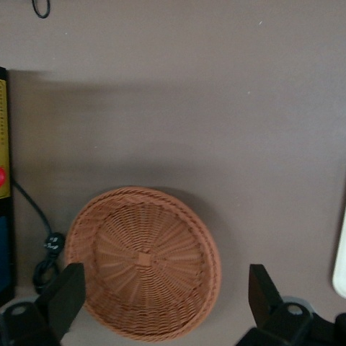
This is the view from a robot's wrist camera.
Seen from the camera, the round reddish-brown woven wicker basket at pixel (143, 261) lies at a depth of 21.2 in.
Pixel (161, 285) lies at roughly 21.2 in from the camera.
Pixel (289, 80) sits 17.8 in from the camera.
Measured from the camera, the closer of pixel (65, 110) and pixel (328, 234) is pixel (328, 234).
The estimated depth of pixel (283, 287) from the camera is 19.6 in.
